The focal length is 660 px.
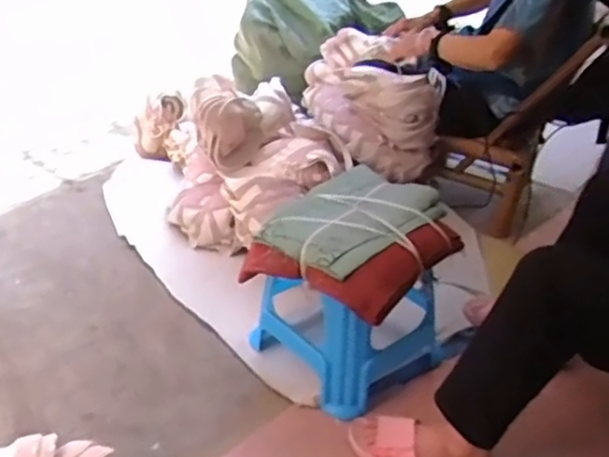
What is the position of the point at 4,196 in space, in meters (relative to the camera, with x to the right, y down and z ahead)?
(-0.948, -0.100, 2.026)

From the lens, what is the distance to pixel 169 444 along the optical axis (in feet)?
4.14

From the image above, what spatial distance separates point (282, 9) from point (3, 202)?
1.09 metres

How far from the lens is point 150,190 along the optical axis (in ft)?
6.20

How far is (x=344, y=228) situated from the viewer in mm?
1224

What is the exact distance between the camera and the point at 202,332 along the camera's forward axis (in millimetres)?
1474

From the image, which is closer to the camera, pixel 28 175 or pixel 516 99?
pixel 516 99

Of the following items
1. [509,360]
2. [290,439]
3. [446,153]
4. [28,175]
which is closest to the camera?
[509,360]

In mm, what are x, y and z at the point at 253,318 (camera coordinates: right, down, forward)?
(-113, 197, 1458)

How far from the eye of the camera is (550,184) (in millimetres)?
2096

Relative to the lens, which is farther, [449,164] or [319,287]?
[449,164]

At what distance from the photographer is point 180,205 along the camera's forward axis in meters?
1.71

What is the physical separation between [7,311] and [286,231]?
2.396 feet

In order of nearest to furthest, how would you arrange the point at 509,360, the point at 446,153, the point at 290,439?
the point at 509,360, the point at 290,439, the point at 446,153

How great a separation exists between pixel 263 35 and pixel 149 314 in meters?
1.11

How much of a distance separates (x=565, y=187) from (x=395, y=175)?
0.60 meters

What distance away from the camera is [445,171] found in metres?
1.92

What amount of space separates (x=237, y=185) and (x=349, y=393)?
1.825 ft

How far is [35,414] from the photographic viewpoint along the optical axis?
4.125 ft

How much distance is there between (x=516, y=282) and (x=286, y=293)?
46.6cm

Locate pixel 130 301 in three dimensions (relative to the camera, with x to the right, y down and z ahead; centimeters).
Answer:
(-42.4, 17.7, 158.9)

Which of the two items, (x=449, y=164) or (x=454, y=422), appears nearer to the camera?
(x=454, y=422)

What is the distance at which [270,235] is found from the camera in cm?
124.3
